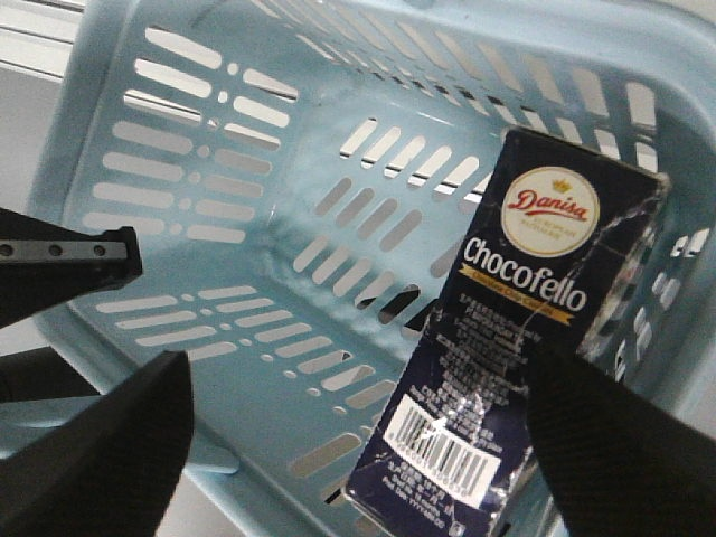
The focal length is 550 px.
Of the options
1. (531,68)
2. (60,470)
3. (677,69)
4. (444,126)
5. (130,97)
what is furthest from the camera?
(444,126)

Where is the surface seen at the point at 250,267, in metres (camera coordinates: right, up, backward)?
(-0.076, -0.011, -0.384)

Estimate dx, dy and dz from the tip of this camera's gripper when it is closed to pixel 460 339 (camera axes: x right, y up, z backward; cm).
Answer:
(2.7, 0.6, -3.0)

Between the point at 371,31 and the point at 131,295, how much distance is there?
0.188 metres

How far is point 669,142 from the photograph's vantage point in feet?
0.587

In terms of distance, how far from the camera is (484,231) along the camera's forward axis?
0.148m

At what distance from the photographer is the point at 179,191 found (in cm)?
32.4

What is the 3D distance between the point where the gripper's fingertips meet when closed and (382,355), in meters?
0.218

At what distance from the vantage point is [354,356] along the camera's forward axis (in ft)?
1.078

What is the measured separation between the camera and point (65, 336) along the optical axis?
0.856ft

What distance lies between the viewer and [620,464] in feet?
0.287

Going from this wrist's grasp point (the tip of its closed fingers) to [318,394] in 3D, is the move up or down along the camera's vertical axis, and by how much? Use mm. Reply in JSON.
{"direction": "down", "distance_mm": 41}

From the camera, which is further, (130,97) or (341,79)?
(341,79)

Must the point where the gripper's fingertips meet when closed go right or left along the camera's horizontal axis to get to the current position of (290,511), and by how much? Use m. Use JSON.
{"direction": "left", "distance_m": 0.025}

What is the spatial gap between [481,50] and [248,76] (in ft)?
0.578

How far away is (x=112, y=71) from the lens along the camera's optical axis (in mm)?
264

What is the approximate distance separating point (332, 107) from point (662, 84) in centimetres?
24.8

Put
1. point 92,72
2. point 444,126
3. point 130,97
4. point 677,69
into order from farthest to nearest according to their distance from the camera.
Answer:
point 444,126, point 130,97, point 92,72, point 677,69

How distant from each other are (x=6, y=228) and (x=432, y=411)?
0.515ft

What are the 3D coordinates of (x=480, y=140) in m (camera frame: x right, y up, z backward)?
(0.068, 0.063, -0.313)

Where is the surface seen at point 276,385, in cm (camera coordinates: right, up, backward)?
(-4.1, -6.6, -27.2)

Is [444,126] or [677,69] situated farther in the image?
[444,126]

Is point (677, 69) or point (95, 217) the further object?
point (95, 217)

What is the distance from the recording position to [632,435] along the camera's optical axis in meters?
0.084

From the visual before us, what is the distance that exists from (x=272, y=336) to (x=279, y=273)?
7.2 centimetres

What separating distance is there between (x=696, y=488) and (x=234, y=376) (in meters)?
0.224

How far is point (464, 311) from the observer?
0.490ft
